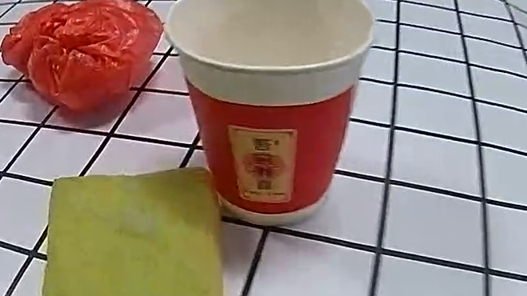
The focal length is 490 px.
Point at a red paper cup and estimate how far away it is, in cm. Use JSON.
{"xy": [269, 50], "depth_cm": 18.2}
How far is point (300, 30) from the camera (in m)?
0.176
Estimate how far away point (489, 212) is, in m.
0.191
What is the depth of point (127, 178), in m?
0.190
